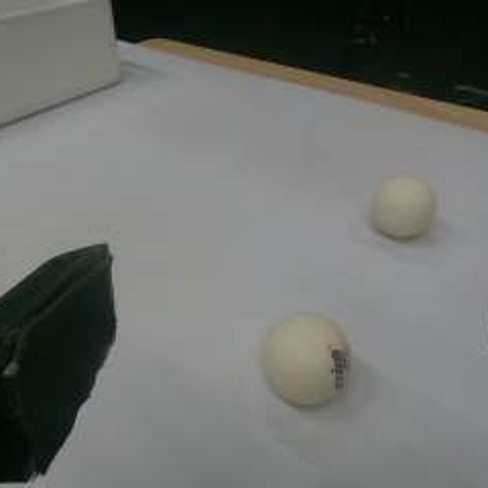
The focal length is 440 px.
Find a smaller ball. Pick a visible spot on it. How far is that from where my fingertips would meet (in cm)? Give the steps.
Where the fingertips would meet: at (292, 269), depth ~ 11.2 cm
Smaller ball: at (403, 204), depth ~ 27.1 cm
Forward = object depth - fingertip depth = 27.1 - 11.2 = 15.9 cm
Right of the fingertips ~ 8.1 cm
Down from the fingertips ~ -3.0 cm
Distance = sqrt(forward**2 + right**2 + down**2) = sqrt(15.9**2 + 8.1**2 + (-3.0)**2) = 18.1 cm
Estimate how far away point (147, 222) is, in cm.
31.3
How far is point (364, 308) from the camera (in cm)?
24.8
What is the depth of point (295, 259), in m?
0.280
